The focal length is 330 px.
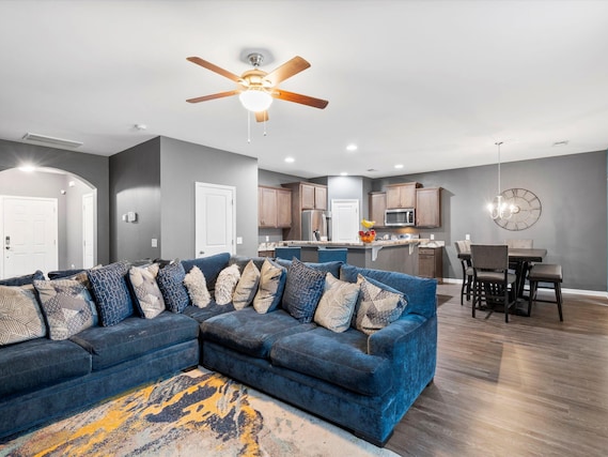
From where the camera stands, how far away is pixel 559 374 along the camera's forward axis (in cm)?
282

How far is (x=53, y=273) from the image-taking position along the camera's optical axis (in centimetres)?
296

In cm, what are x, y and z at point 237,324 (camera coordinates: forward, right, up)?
(275, -55, -80)

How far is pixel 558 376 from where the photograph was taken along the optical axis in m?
2.78

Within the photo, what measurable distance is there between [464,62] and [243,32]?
181cm

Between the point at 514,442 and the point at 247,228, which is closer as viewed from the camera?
the point at 514,442

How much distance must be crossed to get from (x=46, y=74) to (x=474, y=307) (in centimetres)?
559

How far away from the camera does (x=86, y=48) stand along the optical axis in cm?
255

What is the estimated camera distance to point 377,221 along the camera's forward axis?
863 cm

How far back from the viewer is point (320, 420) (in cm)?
217

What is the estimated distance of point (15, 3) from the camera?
2054 millimetres

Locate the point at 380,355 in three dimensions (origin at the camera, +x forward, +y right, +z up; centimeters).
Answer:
(200, 46, -77)

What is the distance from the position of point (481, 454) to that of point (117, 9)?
343 centimetres

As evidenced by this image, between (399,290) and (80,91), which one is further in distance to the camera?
(80,91)

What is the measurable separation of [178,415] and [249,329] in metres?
0.74

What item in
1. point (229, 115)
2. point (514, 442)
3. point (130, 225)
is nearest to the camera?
point (514, 442)

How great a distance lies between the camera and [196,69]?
288cm

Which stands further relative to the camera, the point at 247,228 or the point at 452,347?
the point at 247,228

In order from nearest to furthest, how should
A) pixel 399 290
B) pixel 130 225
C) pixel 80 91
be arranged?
1. pixel 399 290
2. pixel 80 91
3. pixel 130 225

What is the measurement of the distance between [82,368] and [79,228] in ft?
21.0

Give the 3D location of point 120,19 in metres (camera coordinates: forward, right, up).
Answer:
(2.20, -1.22, 1.38)

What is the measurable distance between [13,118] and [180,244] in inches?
98.8

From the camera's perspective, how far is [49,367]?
2143 mm
